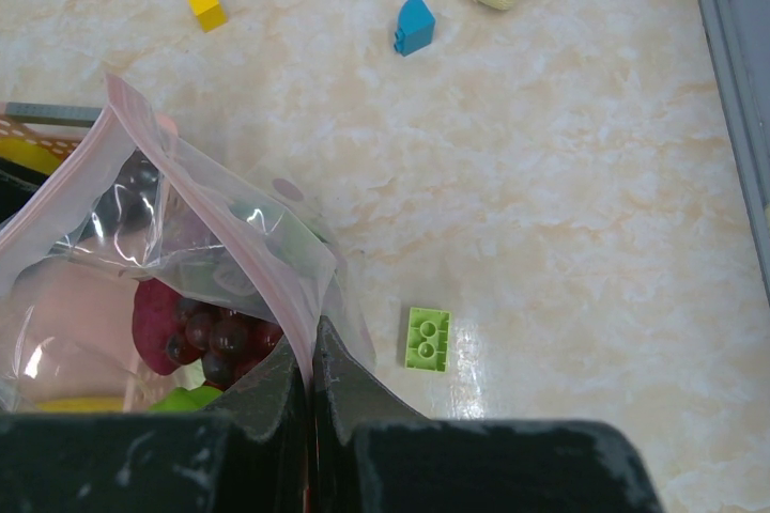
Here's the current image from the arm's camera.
Camera view: the green block at <429, 321> left or right of the gripper? Answer: right
left or right of the gripper, the blue block at <413, 34>? Answer: right
Along the line the hand is pointing, how far ahead of the fingertips does the blue block at <413, 34> lie (cm)? A rough figure will do. Answer: 32
tcp to the green block at <429, 321> along the approach axis, how far
(Unit: cm) A rough figure will do. Answer: 11
